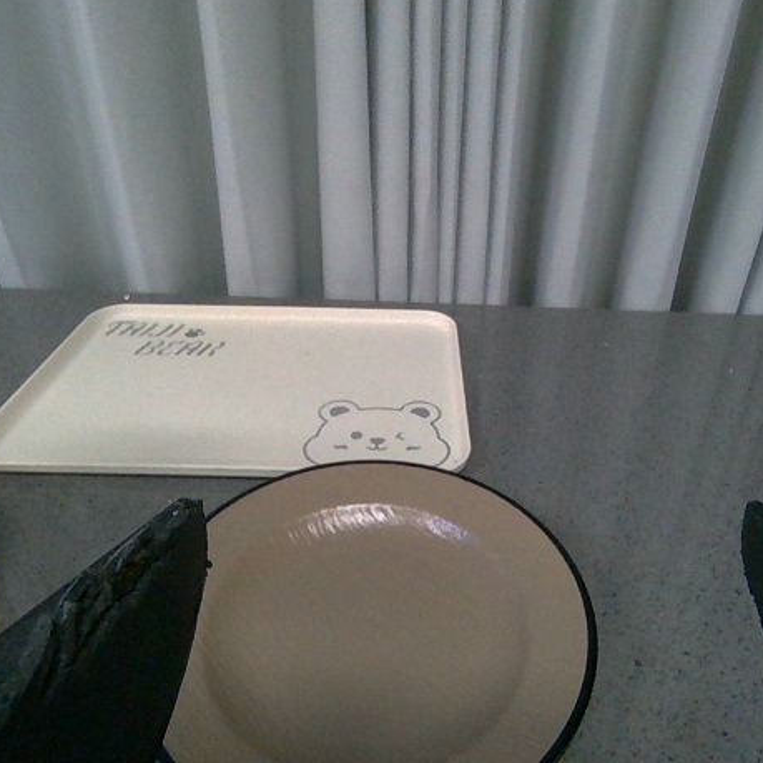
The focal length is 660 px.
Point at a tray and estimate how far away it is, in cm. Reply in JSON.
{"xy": [152, 389], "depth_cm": 57.4}
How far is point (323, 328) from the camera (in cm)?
68.8
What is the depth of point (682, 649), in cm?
35.4
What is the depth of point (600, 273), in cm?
74.9
